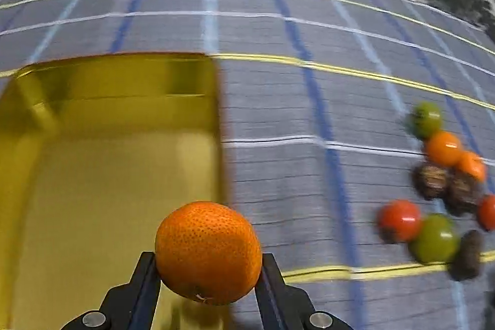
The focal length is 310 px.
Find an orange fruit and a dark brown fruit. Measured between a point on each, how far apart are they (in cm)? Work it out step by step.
Orange fruit: at (208, 256), depth ≈ 9.5 cm
Dark brown fruit: at (431, 179), depth ≈ 20.9 cm
Gap in the image plane ≈ 19.0 cm
Depth gap = 20.9 − 9.5 = 11.4 cm
Total distance = √(gap in the image plane² + depth gap²) = √(19.0² + 11.4²) = 22.2 cm
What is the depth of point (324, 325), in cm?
7.1
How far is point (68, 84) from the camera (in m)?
0.24
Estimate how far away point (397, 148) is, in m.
0.25
